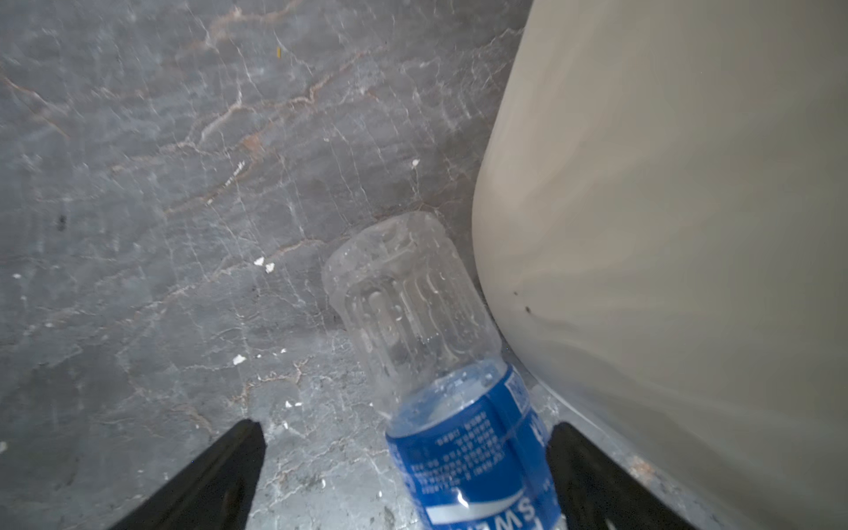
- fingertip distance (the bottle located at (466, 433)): 0.024m
